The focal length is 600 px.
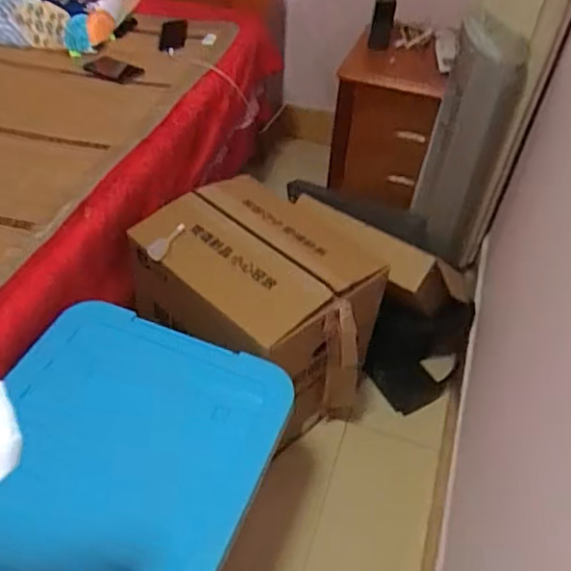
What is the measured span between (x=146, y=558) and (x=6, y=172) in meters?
0.80

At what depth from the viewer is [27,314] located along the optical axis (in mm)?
1029

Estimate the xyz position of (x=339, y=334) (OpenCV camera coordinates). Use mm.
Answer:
(100, 91, 1112)

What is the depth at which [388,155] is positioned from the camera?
1671 millimetres

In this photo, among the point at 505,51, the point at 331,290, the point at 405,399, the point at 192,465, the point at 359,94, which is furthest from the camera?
the point at 359,94

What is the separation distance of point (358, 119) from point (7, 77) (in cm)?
92.8

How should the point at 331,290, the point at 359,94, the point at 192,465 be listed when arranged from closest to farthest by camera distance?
the point at 192,465 < the point at 331,290 < the point at 359,94

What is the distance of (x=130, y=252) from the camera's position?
1160 mm

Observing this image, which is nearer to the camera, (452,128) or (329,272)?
(329,272)

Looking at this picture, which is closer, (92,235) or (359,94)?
(92,235)

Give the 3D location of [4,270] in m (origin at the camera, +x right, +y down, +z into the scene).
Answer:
(-0.461, -0.024, 0.956)

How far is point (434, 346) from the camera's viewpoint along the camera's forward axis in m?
1.46

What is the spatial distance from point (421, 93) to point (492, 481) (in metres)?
1.06

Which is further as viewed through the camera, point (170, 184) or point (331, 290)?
point (170, 184)

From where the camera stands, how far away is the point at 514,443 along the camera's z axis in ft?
5.51

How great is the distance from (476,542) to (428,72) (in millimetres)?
1228

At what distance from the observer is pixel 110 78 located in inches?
56.60

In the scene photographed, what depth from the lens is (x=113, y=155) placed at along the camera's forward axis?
1195 millimetres

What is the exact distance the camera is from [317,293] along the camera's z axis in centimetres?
105.2

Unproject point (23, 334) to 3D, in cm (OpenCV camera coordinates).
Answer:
(-45.7, 8.5, 101.7)

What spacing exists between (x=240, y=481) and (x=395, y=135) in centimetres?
106.9

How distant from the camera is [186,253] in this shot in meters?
1.10

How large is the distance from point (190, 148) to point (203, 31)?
389 millimetres
